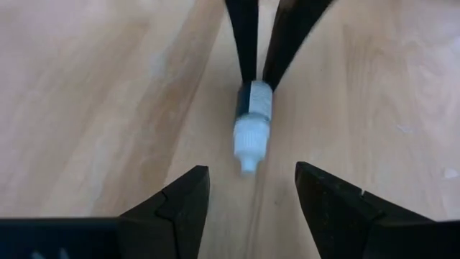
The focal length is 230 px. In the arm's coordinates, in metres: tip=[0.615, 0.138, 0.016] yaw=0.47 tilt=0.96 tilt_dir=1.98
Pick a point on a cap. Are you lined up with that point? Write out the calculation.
Cap: pixel (249, 137)
Spot straight below the gripper: (252, 174)
Error right in the image ≈ -0.002 m
Error up in the image ≈ 0.013 m
Image right, in the arm's axes = (cos(yaw), sin(yaw)) = (cos(0.47), sin(0.47)) = (0.892, 0.453)
Image up, in the arm's axes = (-sin(yaw), cos(yaw)) = (-0.453, 0.892)
Move = error right * image right + error up * image up = -0.002 * (0.892, 0.453) + 0.013 * (-0.453, 0.892) = (-0.008, 0.011) m
Target = tip + move = (0.615, 0.138) + (-0.008, 0.011) = (0.607, 0.149) m
Length of the move = sqrt((-0.008)^2 + 0.011^2) = 0.014 m
Lined up (within 0.02 m)? 0.014 < 0.02, so yes
